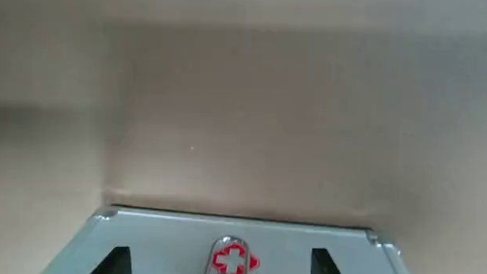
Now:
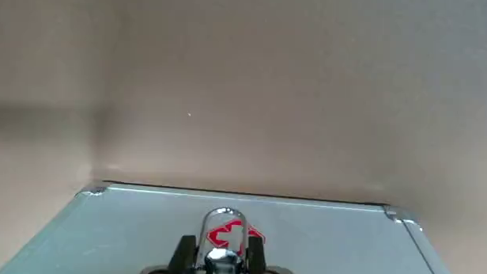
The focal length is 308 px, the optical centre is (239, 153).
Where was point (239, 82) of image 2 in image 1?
[238, 121]
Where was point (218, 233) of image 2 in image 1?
[218, 256]
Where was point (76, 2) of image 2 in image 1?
[94, 51]
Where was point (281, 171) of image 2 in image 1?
[275, 198]
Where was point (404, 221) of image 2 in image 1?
[384, 245]
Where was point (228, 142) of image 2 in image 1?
[227, 173]
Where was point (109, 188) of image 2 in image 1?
[119, 213]
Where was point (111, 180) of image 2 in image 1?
[120, 203]
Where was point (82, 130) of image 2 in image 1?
[95, 159]
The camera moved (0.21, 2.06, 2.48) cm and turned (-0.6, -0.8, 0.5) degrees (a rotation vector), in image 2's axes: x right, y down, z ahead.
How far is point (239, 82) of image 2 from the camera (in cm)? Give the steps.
Same point in image 1: (238, 121)
Lens distortion: small
Without the rotation = (238, 121) rotated by (0.6, 0.8, -0.5) degrees = (242, 118)
Shift in y = 118 - 82 = 36 px
Pixels from centre = 118 - 153 = -35 px
Depth = (focal length * move down - pixels from centre * move ahead) / shift = (308 * 2.06 - (-35) * 2.48) / 36 = (634.48 - (-86.8)) / 36 = 721.28 / 36 = 20.0 cm
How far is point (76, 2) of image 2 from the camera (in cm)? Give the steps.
Same point in image 1: (94, 51)
Lens distortion: small
Without the rotation = (94, 51) rotated by (0.6, 0.8, -0.5) degrees = (98, 49)
Shift in y = 49 - 2 = 47 px
Pixels from centre = 49 - 153 = -104 px
Depth = (focal length * move down - pixels from centre * move ahead) / shift = (308 * 2.06 - (-104) * 2.48) / 47 = (634.48 - (-257.92)) / 47 = 892.4 / 47 = 19.0 cm
